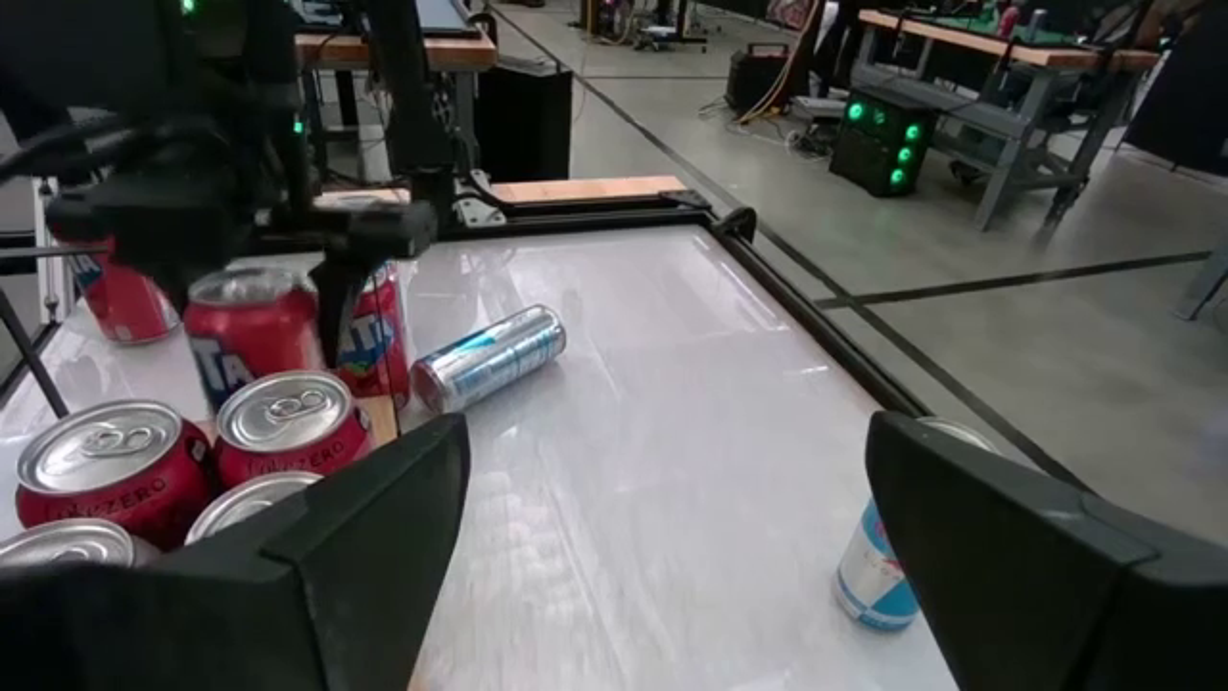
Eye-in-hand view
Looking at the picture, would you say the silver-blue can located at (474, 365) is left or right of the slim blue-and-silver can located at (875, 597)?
Left.
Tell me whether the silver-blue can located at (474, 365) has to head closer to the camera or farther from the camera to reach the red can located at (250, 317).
Closer.
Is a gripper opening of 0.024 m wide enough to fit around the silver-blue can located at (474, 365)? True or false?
False.
